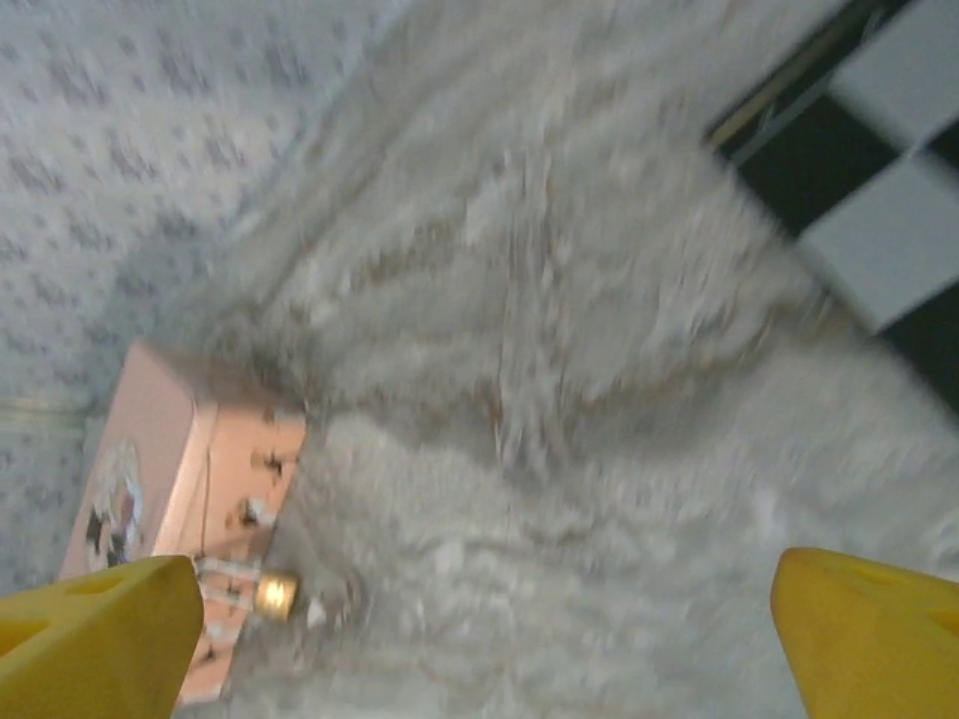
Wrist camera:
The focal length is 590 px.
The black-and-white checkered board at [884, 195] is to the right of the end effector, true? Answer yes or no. Yes.
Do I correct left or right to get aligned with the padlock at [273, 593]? Should be left.
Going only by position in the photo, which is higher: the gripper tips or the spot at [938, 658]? In the photo, the gripper tips appear higher than the spot at [938, 658].
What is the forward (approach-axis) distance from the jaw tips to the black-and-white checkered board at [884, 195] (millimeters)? Roughly 112 mm.
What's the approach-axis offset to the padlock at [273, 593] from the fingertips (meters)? Roughly 0.224 m.
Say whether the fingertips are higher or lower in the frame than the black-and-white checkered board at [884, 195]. In the frame, the fingertips appear lower than the black-and-white checkered board at [884, 195].
